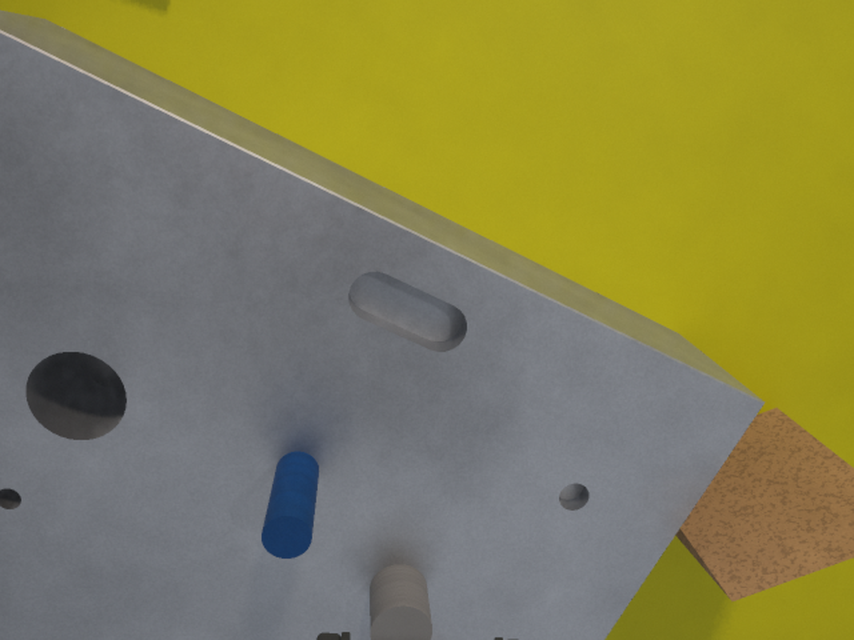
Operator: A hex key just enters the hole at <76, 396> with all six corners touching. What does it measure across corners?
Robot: 2.4 centimetres.
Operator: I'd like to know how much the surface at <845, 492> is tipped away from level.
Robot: 90°.
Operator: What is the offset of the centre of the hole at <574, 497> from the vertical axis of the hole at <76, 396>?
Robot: 13.3 centimetres.
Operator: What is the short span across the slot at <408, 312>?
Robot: 1.3 centimetres.
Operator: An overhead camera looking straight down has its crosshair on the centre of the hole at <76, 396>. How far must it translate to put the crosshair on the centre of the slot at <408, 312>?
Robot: 8.5 centimetres.
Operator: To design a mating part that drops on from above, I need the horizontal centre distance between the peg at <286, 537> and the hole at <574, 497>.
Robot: 7.6 centimetres.
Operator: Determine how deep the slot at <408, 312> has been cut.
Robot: 0.8 centimetres.
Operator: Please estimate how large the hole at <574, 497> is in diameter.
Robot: 0.9 centimetres.
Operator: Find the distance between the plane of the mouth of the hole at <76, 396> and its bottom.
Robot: 3.3 centimetres.
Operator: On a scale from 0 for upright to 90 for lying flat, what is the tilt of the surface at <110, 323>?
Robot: 90°.
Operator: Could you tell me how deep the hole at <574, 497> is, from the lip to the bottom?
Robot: 0.6 centimetres.
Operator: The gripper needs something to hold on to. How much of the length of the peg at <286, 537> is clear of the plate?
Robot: 3.0 centimetres.
